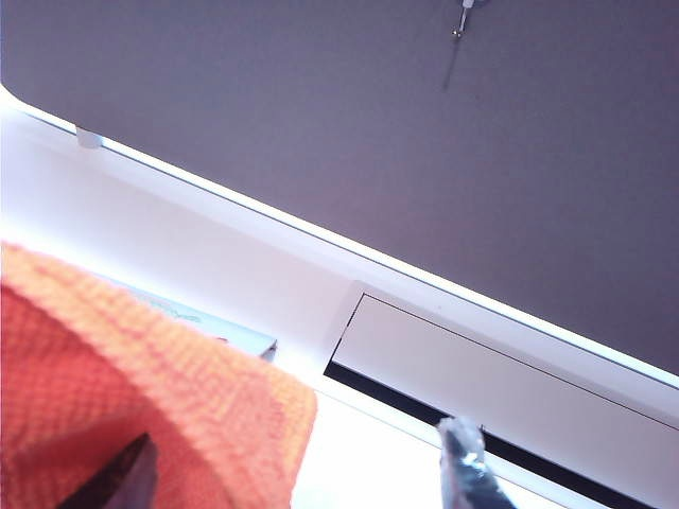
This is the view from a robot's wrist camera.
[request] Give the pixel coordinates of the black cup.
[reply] not in this picture
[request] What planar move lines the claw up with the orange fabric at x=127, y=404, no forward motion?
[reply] left 3.1cm; up 1.2cm
